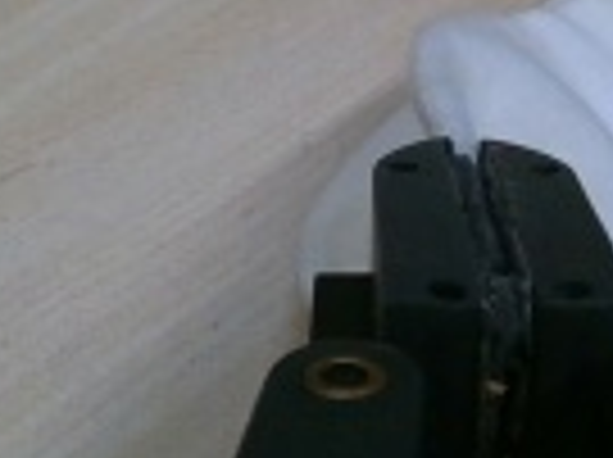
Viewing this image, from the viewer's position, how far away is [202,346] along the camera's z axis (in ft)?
0.471

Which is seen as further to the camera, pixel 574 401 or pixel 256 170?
pixel 256 170

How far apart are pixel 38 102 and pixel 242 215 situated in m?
0.039

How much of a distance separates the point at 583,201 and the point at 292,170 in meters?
0.075

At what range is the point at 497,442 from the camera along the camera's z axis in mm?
82

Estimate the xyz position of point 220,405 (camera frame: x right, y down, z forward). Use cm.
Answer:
(-1.2, 2.4, 13.9)

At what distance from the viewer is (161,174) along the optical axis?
0.513 ft

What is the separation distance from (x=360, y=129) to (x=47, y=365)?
0.202ft

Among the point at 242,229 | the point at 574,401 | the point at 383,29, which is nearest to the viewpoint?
the point at 574,401

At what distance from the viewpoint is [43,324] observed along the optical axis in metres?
0.143

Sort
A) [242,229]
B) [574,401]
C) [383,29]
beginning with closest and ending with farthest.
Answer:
[574,401]
[242,229]
[383,29]

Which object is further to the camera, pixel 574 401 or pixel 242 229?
pixel 242 229

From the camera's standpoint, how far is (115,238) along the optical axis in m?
0.151

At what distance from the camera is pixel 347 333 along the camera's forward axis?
0.084m

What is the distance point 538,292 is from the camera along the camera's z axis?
0.252 feet

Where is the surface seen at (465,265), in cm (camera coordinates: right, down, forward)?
(1.3, 0.3, 8.2)

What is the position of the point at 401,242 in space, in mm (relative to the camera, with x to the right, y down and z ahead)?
(8, 1, 85)

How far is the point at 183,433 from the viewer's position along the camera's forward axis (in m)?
0.137

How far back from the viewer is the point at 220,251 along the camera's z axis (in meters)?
0.151

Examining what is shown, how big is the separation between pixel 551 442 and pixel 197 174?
9.1 centimetres

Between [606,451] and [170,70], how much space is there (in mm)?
111
